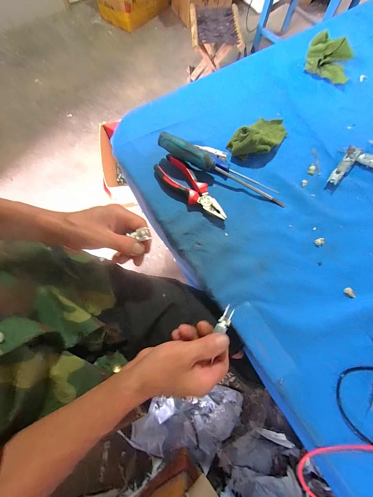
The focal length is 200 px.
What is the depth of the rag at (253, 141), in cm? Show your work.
Opposite edges: (226, 148), (285, 128)
True size parallel to the image plane: about 12.0 cm
Apparent size = sqrt((285 - 226)^2 + (148 - 128)^2) = 62 px
Distance = focal length * true size / apparent size = 200 * 12.0 / 62 = 38.7 cm
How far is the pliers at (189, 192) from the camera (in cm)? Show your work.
Opposite edges: (156, 164), (224, 220)
True size parallel to the image plane: about 15.8 cm
Apparent size = sqrt((224 - 156)^2 + (220 - 164)^2) = 88 px
Distance = focal length * true size / apparent size = 200 * 15.8 / 88 = 35.9 cm
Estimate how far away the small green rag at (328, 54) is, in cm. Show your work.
Opposite edges: (310, 42), (352, 58)
True size parallel to the image plane: about 10.1 cm
Apparent size = sqrt((352 - 310)^2 + (58 - 42)^2) = 45 px
Distance = focal length * true size / apparent size = 200 * 10.1 / 45 = 44.9 cm
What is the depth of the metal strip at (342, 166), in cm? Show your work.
Opposite edges: (356, 148), (331, 184)
True size parallel to the image plane: about 8.5 cm
Apparent size = sqrt((356 - 331)^2 + (184 - 148)^2) = 44 px
Distance = focal length * true size / apparent size = 200 * 8.5 / 44 = 38.6 cm
